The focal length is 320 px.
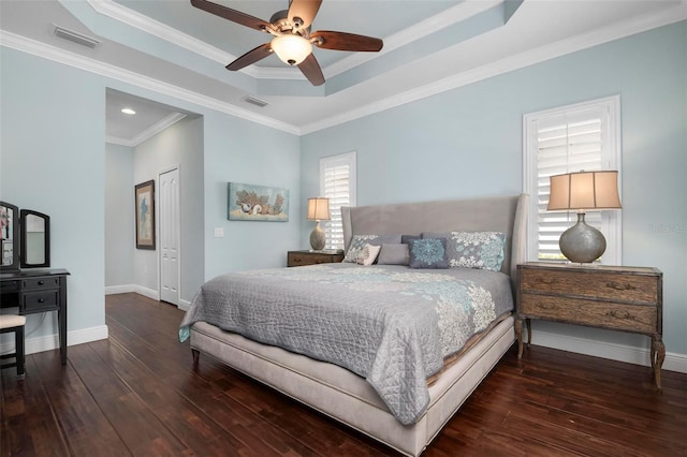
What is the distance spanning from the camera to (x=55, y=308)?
280cm

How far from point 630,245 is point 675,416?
4.43ft

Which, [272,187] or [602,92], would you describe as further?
[272,187]

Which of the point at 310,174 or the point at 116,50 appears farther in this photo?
the point at 310,174

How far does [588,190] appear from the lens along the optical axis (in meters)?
2.56

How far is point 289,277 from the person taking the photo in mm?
2492

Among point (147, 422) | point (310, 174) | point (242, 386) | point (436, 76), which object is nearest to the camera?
point (147, 422)

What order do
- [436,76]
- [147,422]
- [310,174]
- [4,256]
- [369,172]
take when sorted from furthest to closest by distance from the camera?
[310,174], [369,172], [436,76], [4,256], [147,422]

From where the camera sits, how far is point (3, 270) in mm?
2842

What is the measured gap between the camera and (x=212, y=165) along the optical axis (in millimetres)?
4441

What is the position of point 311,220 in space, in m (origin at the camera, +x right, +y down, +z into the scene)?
(-0.49, -0.12, 4.96)

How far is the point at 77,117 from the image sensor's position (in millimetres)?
3311

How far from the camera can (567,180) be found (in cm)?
266

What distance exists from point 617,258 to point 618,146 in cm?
96

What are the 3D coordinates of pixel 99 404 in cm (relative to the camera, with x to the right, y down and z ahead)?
(-157, 114, 208)

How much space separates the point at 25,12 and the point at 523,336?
524 cm

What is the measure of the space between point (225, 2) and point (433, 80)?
7.63ft

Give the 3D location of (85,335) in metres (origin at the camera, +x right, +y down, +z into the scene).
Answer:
(-2.63, 1.09, 3.31)

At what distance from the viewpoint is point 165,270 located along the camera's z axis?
5262 millimetres

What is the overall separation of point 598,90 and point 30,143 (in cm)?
522

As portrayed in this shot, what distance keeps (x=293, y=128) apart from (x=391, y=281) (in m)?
3.92

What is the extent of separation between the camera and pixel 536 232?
320 centimetres

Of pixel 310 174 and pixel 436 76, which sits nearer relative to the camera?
pixel 436 76
